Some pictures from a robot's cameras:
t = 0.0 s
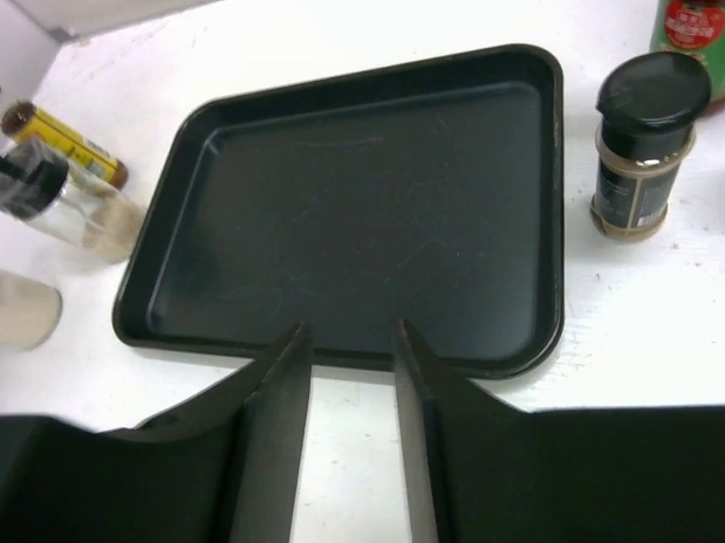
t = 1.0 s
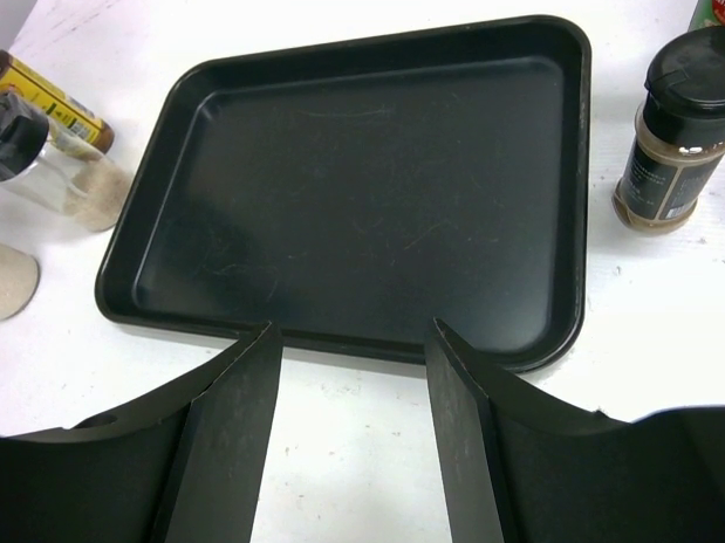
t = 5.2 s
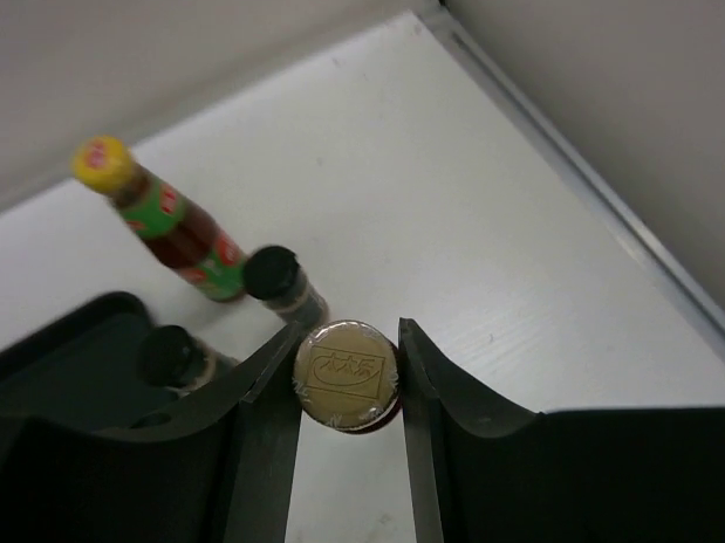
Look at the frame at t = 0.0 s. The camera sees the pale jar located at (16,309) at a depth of 16.0 in.
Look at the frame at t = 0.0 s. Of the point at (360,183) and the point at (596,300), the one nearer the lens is the point at (596,300).
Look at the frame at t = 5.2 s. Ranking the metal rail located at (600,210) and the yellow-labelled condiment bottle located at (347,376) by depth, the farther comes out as the metal rail.
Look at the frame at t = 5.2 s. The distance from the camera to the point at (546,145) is 17.4 in.
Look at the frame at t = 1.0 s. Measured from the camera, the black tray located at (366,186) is 13.0 in away.
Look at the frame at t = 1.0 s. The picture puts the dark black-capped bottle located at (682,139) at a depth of 7.2 in.
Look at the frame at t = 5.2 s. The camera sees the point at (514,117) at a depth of 18.1 in.
